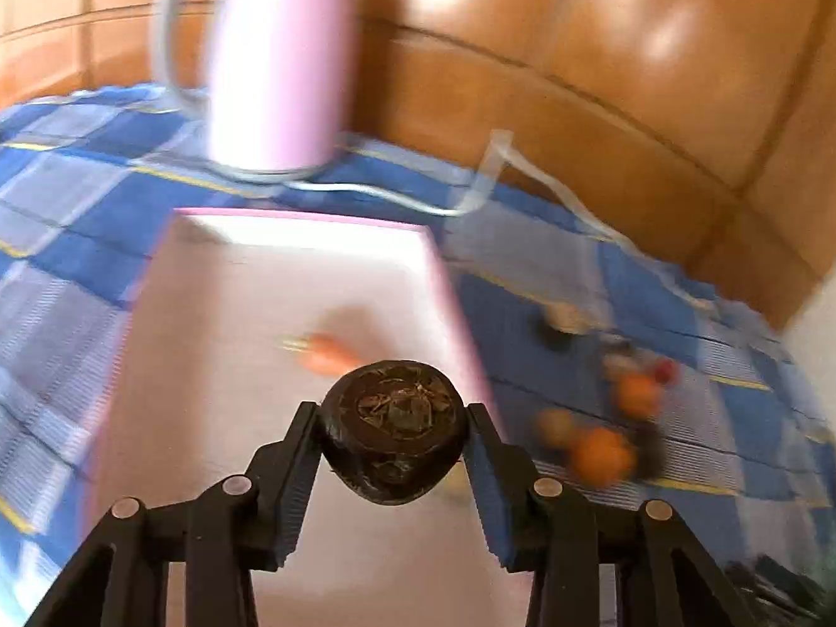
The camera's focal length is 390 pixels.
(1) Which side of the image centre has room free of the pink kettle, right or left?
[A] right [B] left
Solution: A
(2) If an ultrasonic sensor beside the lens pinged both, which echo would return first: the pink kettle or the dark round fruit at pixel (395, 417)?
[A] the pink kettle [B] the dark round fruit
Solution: B
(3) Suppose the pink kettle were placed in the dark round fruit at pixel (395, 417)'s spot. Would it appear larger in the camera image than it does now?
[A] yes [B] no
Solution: A
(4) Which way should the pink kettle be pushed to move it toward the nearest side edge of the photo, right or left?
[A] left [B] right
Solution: A
